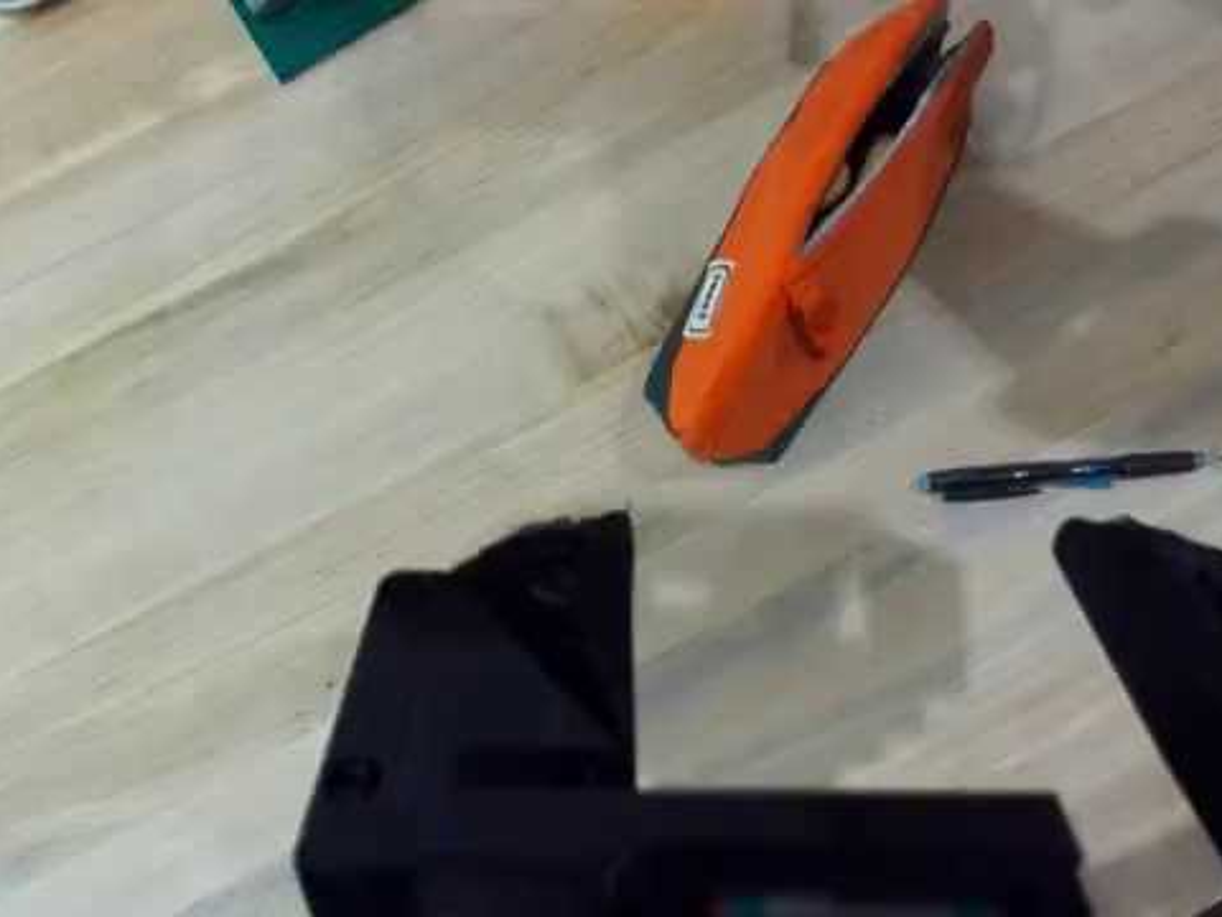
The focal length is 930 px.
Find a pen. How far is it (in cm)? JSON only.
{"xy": [989, 482], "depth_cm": 45.1}
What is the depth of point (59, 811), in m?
0.453
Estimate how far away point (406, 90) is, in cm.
48.8
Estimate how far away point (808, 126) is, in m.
0.398
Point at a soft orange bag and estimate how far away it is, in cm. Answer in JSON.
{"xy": [813, 253], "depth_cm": 37.2}
